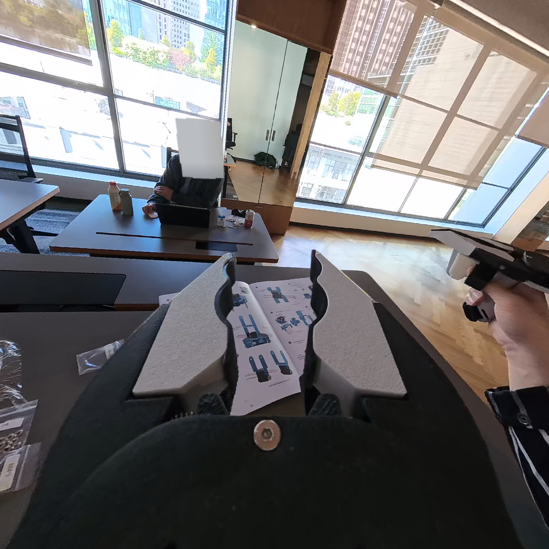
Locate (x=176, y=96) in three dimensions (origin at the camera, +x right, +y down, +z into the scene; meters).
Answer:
(-1.135, -2.066, 2.670)

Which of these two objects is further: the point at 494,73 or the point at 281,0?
the point at 494,73

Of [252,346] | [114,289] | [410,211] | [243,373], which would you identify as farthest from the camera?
[410,211]

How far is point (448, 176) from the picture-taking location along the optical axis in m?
4.128

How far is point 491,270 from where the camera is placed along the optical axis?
302 millimetres

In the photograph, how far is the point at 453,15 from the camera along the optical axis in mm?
2674

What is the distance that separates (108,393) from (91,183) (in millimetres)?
3594

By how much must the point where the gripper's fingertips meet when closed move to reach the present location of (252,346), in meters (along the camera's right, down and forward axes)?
(-0.039, 0.146, 0.269)

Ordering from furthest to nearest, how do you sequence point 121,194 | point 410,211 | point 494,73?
point 410,211
point 494,73
point 121,194

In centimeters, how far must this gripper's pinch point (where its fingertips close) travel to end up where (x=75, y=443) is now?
12.2

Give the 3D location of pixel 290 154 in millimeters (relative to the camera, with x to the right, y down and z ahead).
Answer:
(194, -1413, 2712)

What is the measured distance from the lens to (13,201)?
1358 millimetres

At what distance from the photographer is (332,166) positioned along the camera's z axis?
359.4cm

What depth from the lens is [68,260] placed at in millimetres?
518

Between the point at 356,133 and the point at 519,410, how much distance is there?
3917mm

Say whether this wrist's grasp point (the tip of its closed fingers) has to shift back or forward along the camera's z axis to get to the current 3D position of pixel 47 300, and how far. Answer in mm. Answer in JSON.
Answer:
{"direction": "forward", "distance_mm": 269}

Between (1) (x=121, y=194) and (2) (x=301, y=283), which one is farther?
(1) (x=121, y=194)

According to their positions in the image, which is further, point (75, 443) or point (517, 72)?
point (517, 72)

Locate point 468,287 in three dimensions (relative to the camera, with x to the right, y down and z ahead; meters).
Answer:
(2.732, 0.183, 3.248)

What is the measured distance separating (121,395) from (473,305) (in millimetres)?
438

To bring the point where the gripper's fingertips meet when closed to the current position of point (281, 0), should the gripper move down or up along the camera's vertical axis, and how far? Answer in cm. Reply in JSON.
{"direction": "up", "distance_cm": 255.9}

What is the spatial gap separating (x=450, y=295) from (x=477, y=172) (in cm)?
281.4

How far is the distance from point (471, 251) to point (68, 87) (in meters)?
3.772

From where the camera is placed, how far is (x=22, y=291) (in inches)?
16.76

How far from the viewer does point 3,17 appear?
6.801 ft

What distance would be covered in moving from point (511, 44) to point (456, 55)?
2.318ft

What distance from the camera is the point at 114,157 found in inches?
113.92
